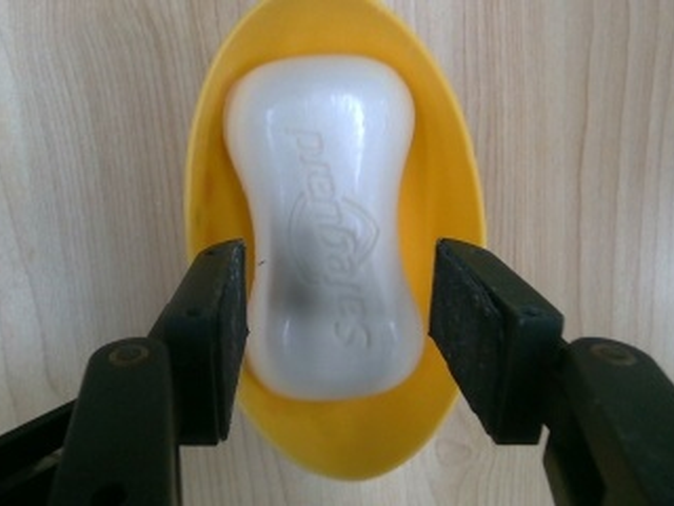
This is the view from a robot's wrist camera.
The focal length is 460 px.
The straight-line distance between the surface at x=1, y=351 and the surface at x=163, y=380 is 14.6 centimeters.
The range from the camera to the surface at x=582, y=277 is 18.4 centimeters.
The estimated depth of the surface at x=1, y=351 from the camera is 16.3 centimeters.
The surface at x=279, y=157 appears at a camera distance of 10.1 centimeters.
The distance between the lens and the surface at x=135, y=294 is 16.6 centimeters.
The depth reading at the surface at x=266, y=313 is 10.8 centimeters.
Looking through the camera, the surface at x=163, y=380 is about 6.0 centimeters away.
